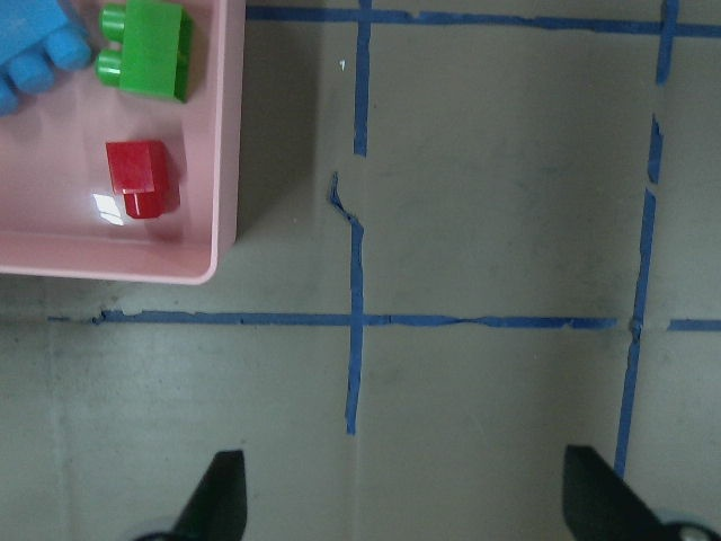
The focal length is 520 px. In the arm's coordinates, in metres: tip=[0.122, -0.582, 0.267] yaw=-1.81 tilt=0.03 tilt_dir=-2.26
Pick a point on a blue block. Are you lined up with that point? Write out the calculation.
Blue block: pixel (43, 33)
Where the gripper would land: (369, 306)
Gap right in the image ≈ -0.222 m
Gap up in the image ≈ 0.203 m
Image right, in the arm's axes = (cos(yaw), sin(yaw)) = (cos(-1.81), sin(-1.81)) = (-0.237, -0.972)
Image up, in the arm's axes = (-sin(yaw), cos(yaw)) = (0.972, -0.237)
Move = gap right × image right + gap up × image up = -0.222 × (-0.237, -0.972) + 0.203 × (0.972, -0.237) = (0.250, 0.168) m
Target = tip + move = (0.122, -0.582) + (0.250, 0.168) = (0.372, -0.414) m
Length of the move = √(0.250² + 0.168²) = 0.301 m
Lined up (within 0.02 m)? 0.301 ≥ 0.02, so no
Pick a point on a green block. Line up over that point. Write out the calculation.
Green block: pixel (153, 28)
Where the gripper would land: (369, 306)
Gap right in the image ≈ -0.148 m
Gap up in the image ≈ 0.206 m
Image right, in the arm's axes = (cos(yaw), sin(yaw)) = (cos(-1.81), sin(-1.81)) = (-0.237, -0.972)
Image up, in the arm's axes = (-sin(yaw), cos(yaw)) = (0.972, -0.237)
Move = gap right × image right + gap up × image up = -0.148 × (-0.237, -0.972) + 0.206 × (0.972, -0.237) = (0.235, 0.095) m
Target = tip + move = (0.122, -0.582) + (0.235, 0.095) = (0.357, -0.487) m
Length of the move = √(0.235² + 0.095²) = 0.253 m
Already lined up (within 0.02 m)? 0.253 ≥ 0.02, so no
